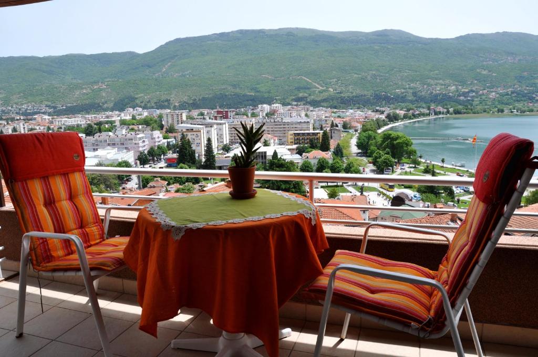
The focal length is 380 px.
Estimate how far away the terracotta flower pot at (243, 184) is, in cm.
209.2
